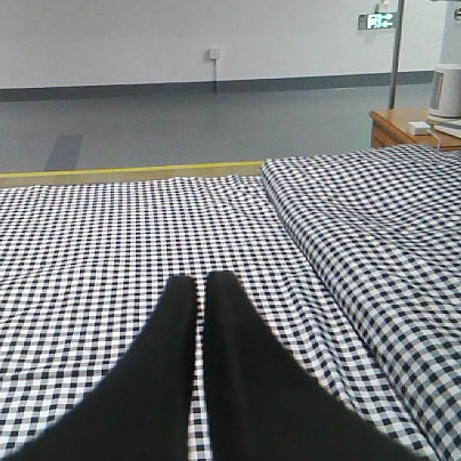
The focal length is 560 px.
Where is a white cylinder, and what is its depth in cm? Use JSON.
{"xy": [450, 89], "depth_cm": 191.6}
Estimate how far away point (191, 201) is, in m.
1.363
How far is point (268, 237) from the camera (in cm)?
116.8
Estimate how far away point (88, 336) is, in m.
0.875
